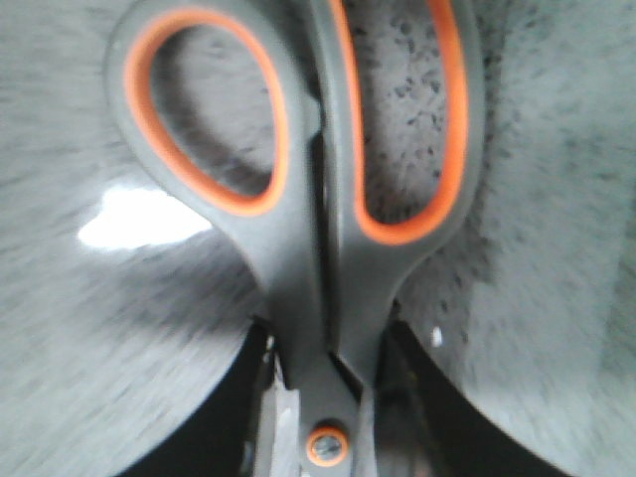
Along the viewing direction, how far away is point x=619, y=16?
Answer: 0.11 meters
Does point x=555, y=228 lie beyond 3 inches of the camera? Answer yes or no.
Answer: Yes
